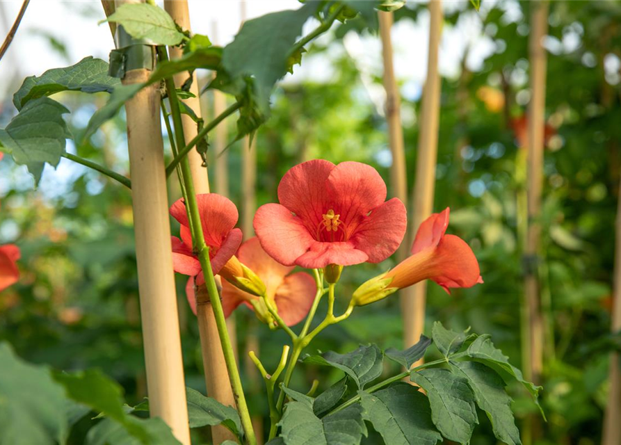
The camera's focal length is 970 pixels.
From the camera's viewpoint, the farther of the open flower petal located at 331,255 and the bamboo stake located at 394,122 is the bamboo stake.
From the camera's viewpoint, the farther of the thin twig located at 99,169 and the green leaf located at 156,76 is the thin twig.
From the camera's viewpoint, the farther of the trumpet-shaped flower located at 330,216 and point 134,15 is the trumpet-shaped flower located at 330,216.
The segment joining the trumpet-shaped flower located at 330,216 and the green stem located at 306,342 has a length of 0.063 m.
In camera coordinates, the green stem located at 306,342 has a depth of 0.461 m.
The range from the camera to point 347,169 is 0.466 m.
